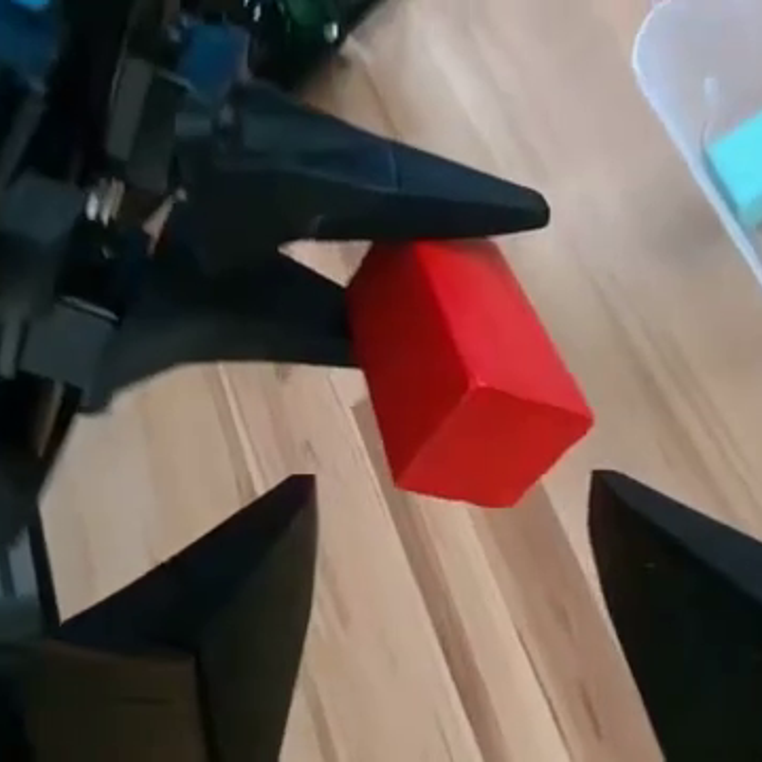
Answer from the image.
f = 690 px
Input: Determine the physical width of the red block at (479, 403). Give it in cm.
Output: 3.6 centimetres.
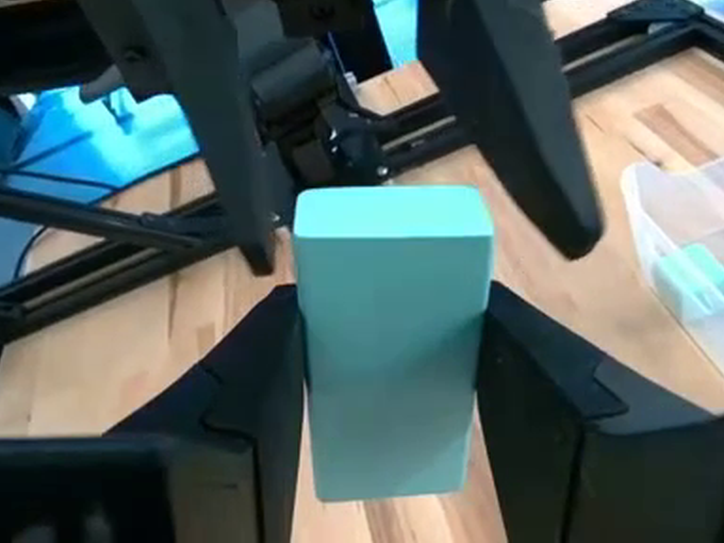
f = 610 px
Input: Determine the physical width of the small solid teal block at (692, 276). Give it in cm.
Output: 3.8 centimetres.
